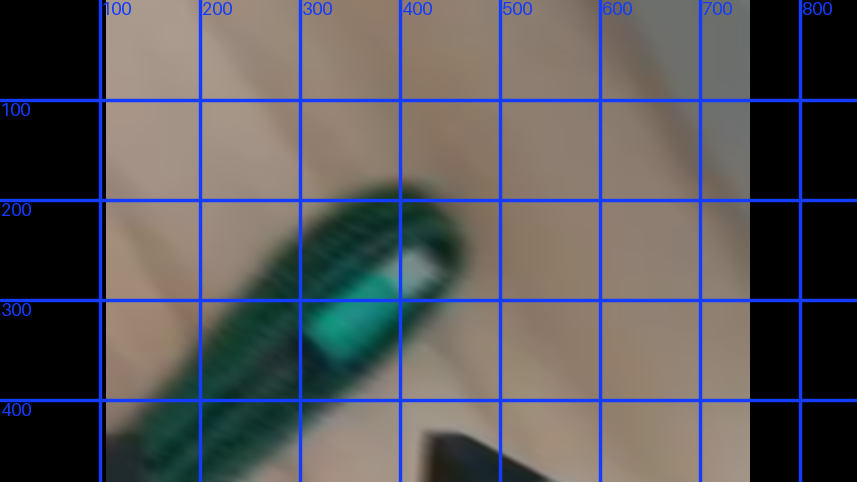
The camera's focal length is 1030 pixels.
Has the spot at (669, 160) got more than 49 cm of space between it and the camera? no
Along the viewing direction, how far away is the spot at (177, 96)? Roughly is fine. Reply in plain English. Roughly 19 cm.
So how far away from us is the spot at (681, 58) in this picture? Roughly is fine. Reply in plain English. Looks like 21 cm.
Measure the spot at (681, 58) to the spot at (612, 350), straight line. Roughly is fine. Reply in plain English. My estimate is 6 cm.
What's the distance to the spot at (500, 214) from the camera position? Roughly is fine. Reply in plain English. The camera is 20 cm from the spot at (500, 214).
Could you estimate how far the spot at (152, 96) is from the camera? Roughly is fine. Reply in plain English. Close to 19 cm.
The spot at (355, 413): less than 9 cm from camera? no
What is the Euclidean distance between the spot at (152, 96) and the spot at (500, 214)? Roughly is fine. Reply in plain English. Somewhere around 7 cm.
